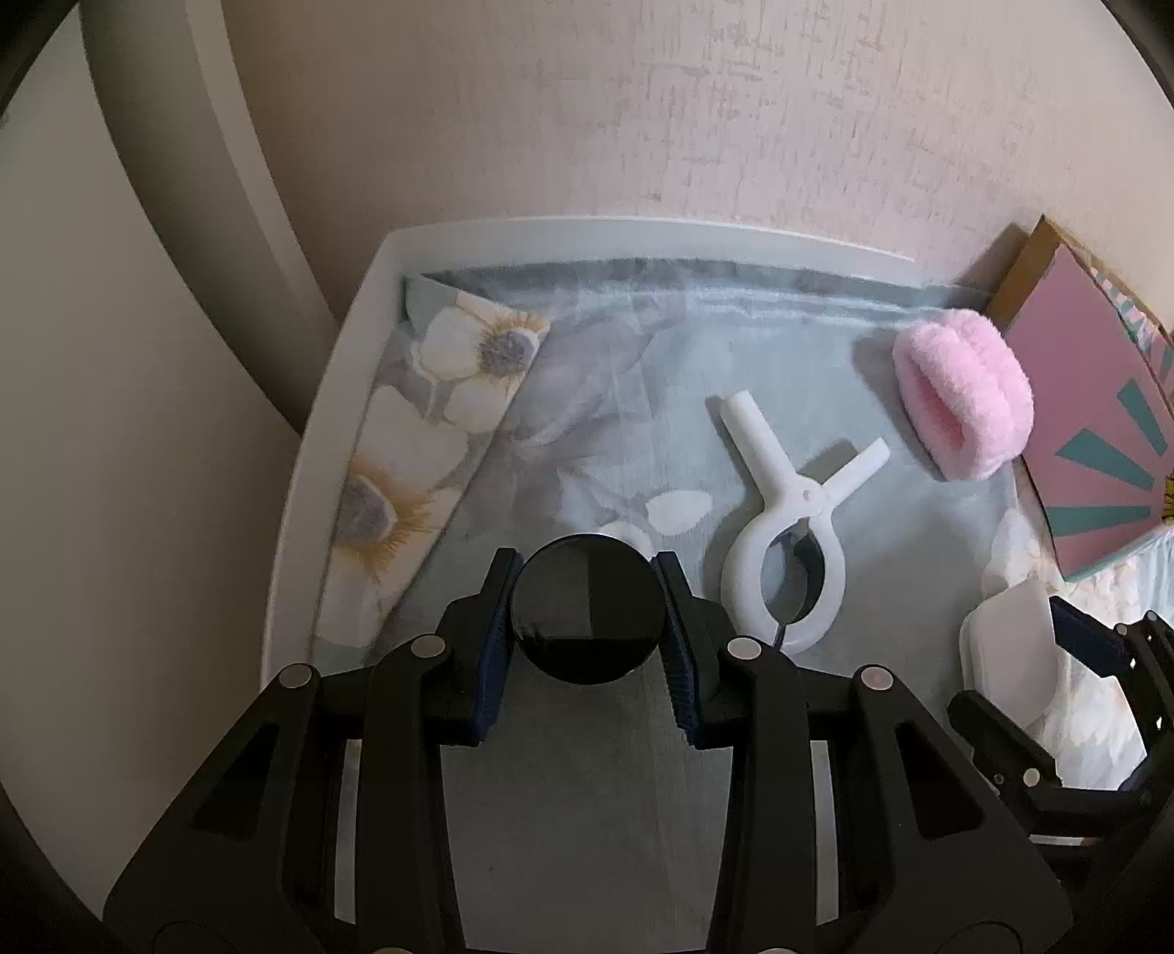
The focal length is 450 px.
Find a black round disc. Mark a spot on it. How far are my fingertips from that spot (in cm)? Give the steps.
Where the fingertips would meet: at (588, 579), depth ≈ 13.1 cm
Black round disc: at (585, 601), depth ≈ 9.7 cm
Forward = object depth − fingertip depth = 9.7 − 13.1 = -3.4 cm
Right of the fingertips ≈ -0.1 cm
Down from the fingertips ≈ -0.4 cm
Total distance = √(forward² + right² + down²) = √((-3.4)² + (-0.1)² + (-0.4)²) = 3.4 cm
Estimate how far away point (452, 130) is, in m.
0.14
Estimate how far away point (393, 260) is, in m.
0.17
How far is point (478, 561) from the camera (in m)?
0.13
